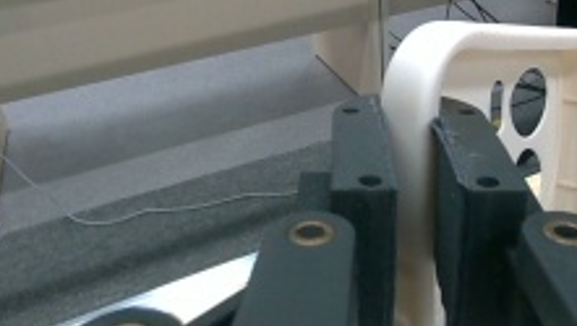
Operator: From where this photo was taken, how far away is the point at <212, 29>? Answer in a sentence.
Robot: The point at <212, 29> is at a depth of 1.51 metres.
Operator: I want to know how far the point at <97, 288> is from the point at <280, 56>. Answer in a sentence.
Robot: The real-world distance between the point at <97, 288> and the point at <280, 56> is approximately 1.23 metres.
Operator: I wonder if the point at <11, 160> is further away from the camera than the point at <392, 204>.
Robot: yes
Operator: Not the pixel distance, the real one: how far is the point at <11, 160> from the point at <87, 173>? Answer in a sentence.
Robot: distance from the point at <11, 160> to the point at <87, 173> is roughly 0.28 metres
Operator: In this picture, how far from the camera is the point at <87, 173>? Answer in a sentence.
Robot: From the viewpoint of this photo, the point at <87, 173> is 1.74 metres away.
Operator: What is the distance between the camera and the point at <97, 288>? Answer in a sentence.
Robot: The camera's distance to the point at <97, 288> comes out to 1.37 metres.
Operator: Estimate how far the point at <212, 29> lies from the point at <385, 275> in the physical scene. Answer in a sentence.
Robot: The real-world distance between the point at <385, 275> and the point at <212, 29> is approximately 1.49 metres.
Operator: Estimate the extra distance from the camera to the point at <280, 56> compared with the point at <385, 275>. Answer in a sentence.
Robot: Along the depth axis, the point at <280, 56> lies beyond the point at <385, 275> by 2.20 metres.
